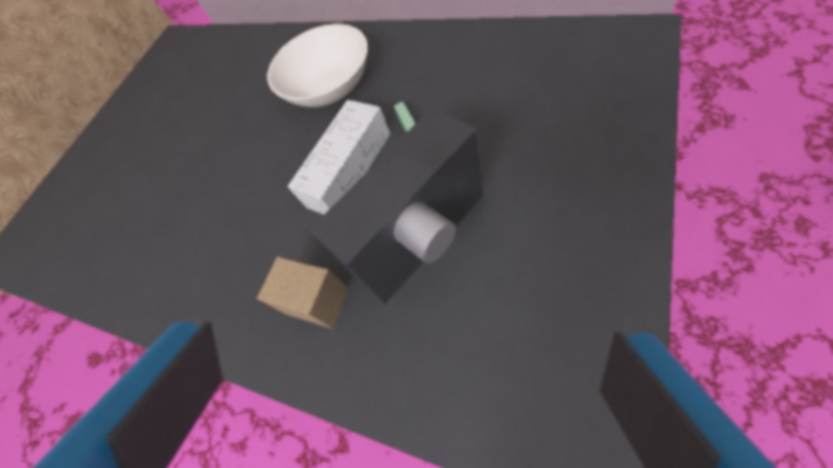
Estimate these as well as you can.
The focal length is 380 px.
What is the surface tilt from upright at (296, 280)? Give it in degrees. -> 90 deg
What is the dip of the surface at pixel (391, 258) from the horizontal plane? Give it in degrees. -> 90 deg
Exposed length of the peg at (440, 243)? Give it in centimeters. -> 4 centimeters
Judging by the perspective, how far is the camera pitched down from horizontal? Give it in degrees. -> 60 deg
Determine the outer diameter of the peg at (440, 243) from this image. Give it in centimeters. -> 4 centimeters
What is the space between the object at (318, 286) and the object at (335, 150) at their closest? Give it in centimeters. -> 8 centimeters
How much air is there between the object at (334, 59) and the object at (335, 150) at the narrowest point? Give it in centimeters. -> 3 centimeters
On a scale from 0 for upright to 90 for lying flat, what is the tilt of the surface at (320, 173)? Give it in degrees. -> 90 deg
